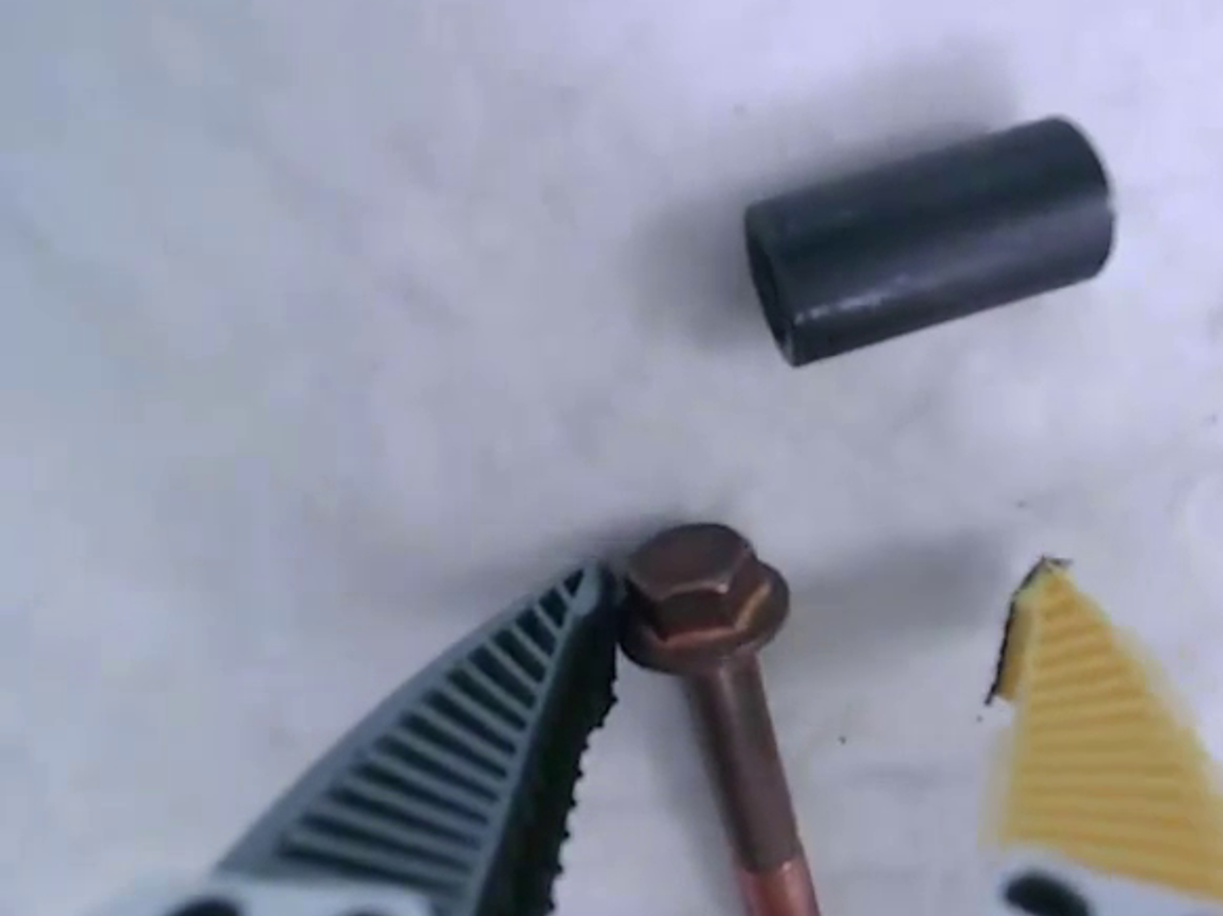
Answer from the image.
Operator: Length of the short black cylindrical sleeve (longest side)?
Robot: 0.041m
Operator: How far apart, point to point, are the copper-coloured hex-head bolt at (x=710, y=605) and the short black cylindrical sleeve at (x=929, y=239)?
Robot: 0.051m
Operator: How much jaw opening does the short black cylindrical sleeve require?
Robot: 0.019m
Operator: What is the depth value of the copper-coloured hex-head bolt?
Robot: 0.119m
